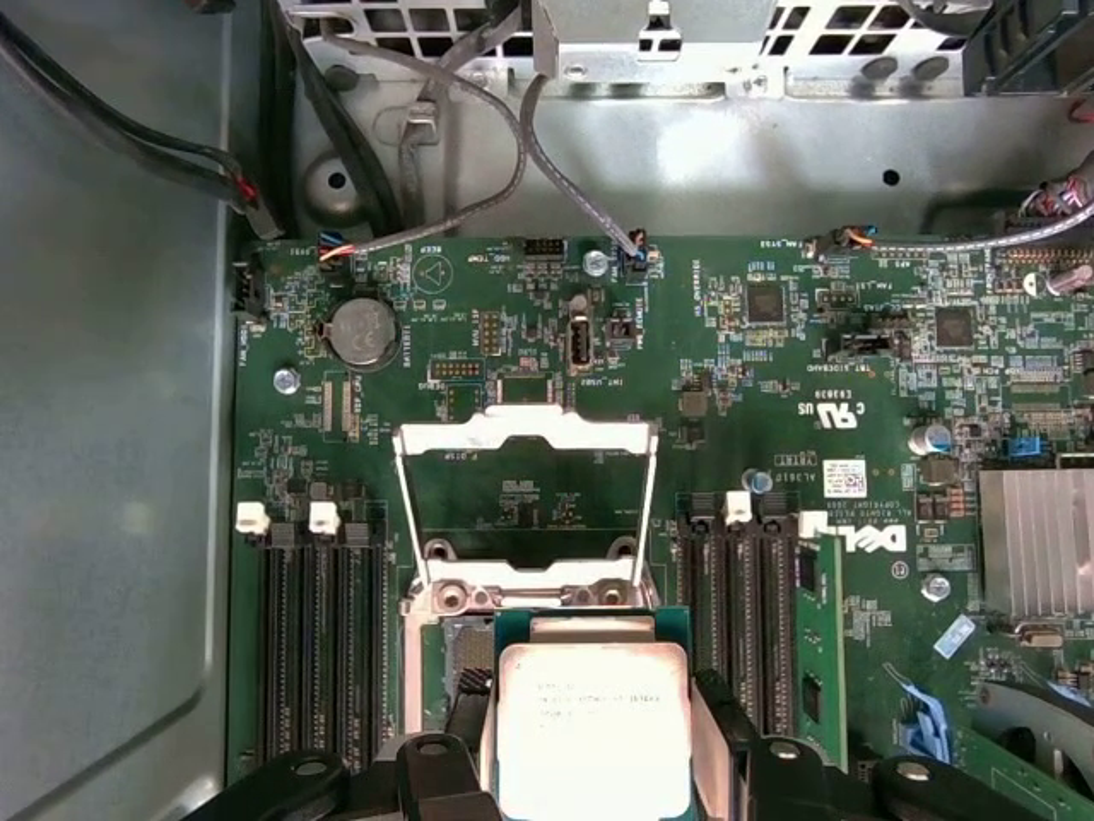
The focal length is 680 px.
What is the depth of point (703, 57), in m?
0.13
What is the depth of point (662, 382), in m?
0.21
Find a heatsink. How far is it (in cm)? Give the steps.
Position in the image: (1035, 539)
Edges: (1035, 471), (1040, 615)
Apparent size = sqrt((1040 - 1035)^2 + (615 - 471)^2) = 144 px
Actual size: about 4.1 cm
Distance from the camera = focal length * actual size / apparent size = 680 * 4.1 / 144 = 19.4 cm
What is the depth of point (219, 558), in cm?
19.8
